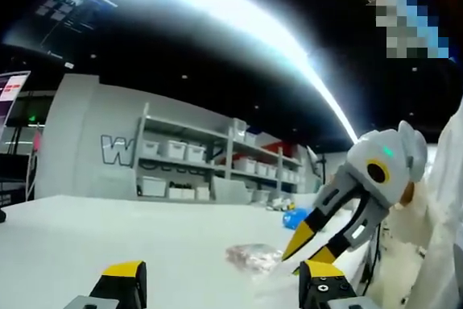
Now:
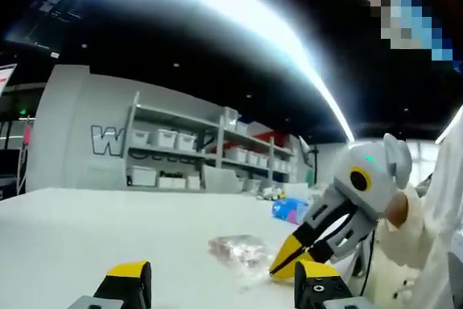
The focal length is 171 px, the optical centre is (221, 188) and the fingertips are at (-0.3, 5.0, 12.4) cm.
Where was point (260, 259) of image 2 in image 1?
[273, 266]
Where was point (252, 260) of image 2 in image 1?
[266, 267]
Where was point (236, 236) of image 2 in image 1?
[250, 245]
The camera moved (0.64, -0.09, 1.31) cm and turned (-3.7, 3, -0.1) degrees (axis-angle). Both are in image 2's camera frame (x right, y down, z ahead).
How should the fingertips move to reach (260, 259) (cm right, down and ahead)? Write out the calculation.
Same point in image 1: (273, 266)
Lens distortion: too large to triangulate
Estimated depth ≈ 20.5 cm
Right of the camera ≈ 5.2 cm
Down from the camera ≈ 9.3 cm
From the fingertips = (right, down, depth) − fingertips = (5.2, 9.3, 20.5) − (-0.3, 5.0, 12.4) = (5.5, 4.3, 8.1) cm
Between the fingers? no
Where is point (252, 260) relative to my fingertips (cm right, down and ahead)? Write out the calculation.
Same point in image 1: (266, 267)
Lens distortion: too large to triangulate
Estimated depth ≈ 20.2 cm
Right of the camera ≈ 4.0 cm
Down from the camera ≈ 9.2 cm
From the fingertips = (right, down, depth) − fingertips = (4.0, 9.2, 20.2) − (-0.3, 5.0, 12.4) = (4.3, 4.2, 7.8) cm
Between the fingers? no
